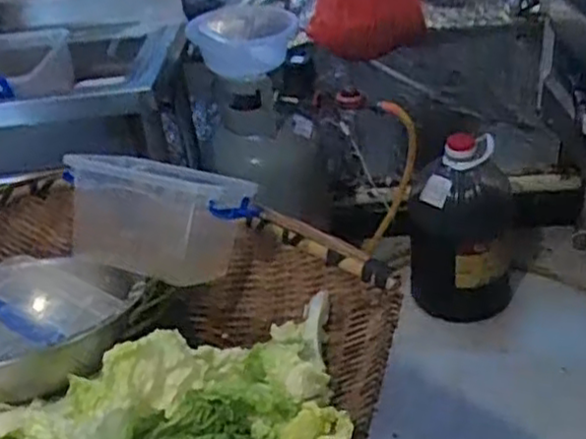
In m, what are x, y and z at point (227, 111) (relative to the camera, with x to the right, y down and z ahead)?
(-0.152, -0.248, 1.661)

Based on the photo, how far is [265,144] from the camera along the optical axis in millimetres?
1731

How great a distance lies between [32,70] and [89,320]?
0.910 metres

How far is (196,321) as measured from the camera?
3.304 feet

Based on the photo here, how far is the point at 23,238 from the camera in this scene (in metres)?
1.069

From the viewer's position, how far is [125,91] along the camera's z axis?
53.72 inches

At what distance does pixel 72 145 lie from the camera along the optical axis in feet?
4.794

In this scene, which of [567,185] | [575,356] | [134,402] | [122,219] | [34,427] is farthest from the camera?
[567,185]

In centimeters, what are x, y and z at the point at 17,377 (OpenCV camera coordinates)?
(-30.3, 17.4, 79.1)

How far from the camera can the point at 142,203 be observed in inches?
37.26

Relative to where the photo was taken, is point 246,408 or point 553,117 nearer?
point 246,408

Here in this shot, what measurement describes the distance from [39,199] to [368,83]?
3.682 feet

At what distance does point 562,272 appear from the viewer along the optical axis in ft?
6.572

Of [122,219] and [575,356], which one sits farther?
[575,356]

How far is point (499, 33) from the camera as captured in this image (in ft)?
6.098

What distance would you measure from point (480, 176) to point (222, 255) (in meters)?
0.944

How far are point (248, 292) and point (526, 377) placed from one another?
104.4 cm

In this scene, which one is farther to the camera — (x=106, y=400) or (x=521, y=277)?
(x=521, y=277)

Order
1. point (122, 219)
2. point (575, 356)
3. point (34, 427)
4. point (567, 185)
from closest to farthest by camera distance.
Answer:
point (34, 427) < point (122, 219) < point (575, 356) < point (567, 185)

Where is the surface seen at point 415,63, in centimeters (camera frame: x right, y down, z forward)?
(32.1, -41.0, 188.9)

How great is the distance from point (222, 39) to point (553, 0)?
2.587 ft

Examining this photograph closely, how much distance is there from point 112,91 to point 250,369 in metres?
0.773

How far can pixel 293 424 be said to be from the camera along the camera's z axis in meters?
0.705
